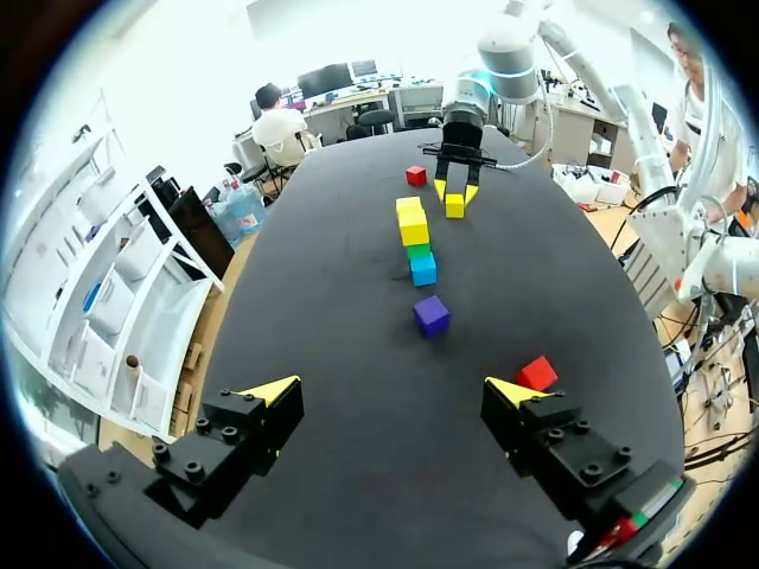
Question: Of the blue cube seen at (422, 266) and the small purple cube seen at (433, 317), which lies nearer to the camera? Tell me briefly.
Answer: Looks like the small purple cube.

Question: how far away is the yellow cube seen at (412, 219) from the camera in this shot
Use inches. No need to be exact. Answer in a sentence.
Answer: It's roughly 11 inches from the lens.

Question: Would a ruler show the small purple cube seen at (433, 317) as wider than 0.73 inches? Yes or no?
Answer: yes

